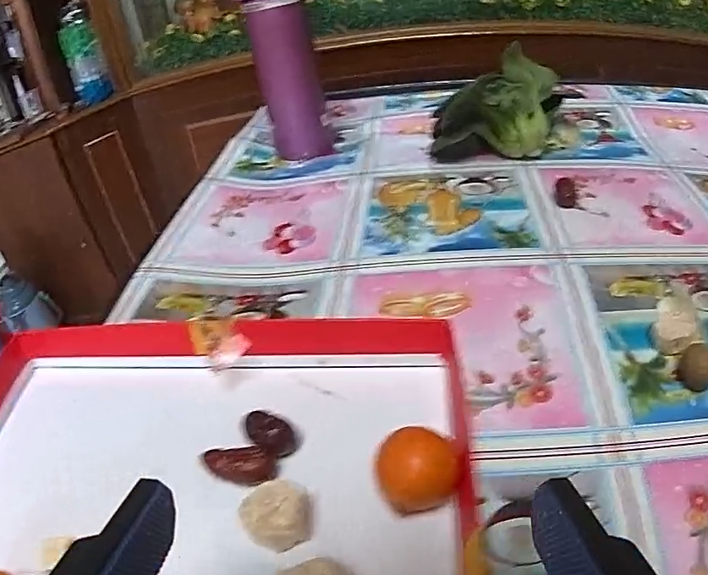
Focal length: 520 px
more distant: the spot at 214,309 or the spot at 394,87 = The spot at 394,87
the spot at 68,147 camera depth = 123.6 centimetres
the spot at 214,309 to the spot at 391,416 straight line = 15.1 centimetres
distance the spot at 618,227 to the spot at 415,323 = 19.7 centimetres
farther item, the spot at 618,227 vs the spot at 415,0 = The spot at 415,0
true distance the spot at 68,147 to the spot at 394,87 = 101.4 centimetres
the spot at 415,323 camera depth = 24.8 centimetres
lens-to-spot at 391,416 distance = 23.6 centimetres
